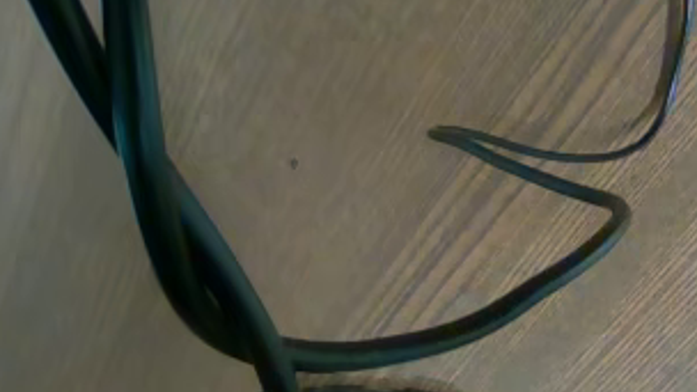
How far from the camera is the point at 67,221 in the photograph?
50.4 cm

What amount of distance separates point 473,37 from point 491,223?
8.8 centimetres

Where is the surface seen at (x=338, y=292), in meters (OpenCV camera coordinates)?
(-0.006, 0.053, 0.413)

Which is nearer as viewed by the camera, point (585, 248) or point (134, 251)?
point (585, 248)

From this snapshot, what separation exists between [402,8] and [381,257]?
0.13m

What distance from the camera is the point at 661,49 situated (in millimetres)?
309

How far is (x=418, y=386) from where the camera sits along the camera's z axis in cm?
40.5

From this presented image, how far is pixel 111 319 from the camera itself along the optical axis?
1.667ft

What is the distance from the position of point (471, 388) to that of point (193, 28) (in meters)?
0.24

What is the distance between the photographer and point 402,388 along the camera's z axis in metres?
0.41

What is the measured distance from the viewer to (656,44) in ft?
1.01

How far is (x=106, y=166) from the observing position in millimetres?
473

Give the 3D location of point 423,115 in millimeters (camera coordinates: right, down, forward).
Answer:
(36, -39, 364)

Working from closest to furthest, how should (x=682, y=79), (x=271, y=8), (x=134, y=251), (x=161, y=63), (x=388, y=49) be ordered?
1. (x=682, y=79)
2. (x=388, y=49)
3. (x=271, y=8)
4. (x=161, y=63)
5. (x=134, y=251)

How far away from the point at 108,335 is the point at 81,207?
92 mm

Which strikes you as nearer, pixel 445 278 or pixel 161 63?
pixel 445 278

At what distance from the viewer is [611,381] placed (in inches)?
13.98

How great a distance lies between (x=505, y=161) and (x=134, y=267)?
26.0cm

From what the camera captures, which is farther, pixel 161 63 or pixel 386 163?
pixel 161 63

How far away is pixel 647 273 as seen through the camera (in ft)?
1.10

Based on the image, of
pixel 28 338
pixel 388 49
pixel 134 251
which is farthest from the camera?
pixel 28 338

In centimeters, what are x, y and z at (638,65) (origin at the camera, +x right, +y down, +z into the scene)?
(12.0, -5.5, 31.4)

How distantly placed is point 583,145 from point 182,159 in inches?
9.06
